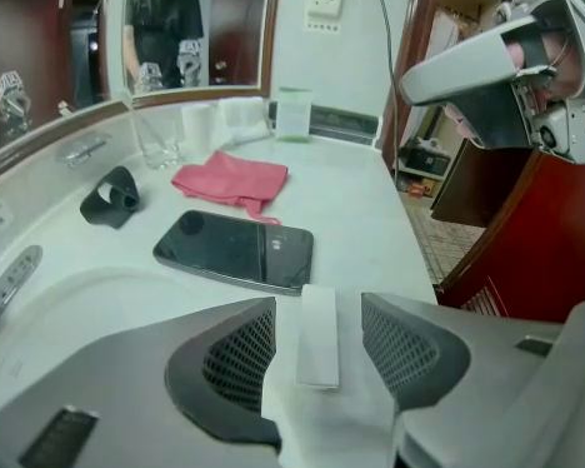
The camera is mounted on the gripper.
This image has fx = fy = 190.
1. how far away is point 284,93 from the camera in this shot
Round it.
around 16in
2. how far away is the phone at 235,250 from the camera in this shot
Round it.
around 8in
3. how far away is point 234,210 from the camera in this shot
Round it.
around 10in
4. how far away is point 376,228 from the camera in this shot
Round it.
around 10in
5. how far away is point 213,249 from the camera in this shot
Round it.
around 8in
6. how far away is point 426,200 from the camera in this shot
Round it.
around 62in
